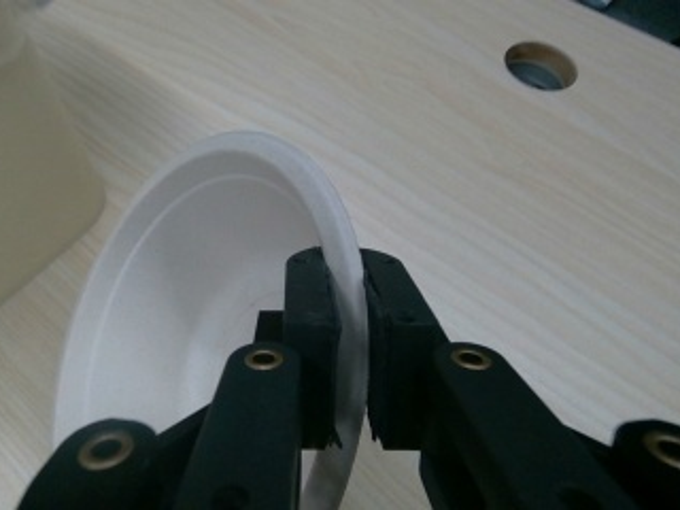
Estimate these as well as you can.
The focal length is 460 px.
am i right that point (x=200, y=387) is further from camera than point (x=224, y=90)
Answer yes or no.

no

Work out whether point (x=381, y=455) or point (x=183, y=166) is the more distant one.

point (x=381, y=455)

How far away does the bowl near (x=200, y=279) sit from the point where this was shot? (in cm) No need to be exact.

around 18cm

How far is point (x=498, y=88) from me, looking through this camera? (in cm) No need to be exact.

around 31cm

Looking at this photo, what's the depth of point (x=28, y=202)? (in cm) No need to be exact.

around 19cm

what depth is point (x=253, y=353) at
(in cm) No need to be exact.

around 7cm

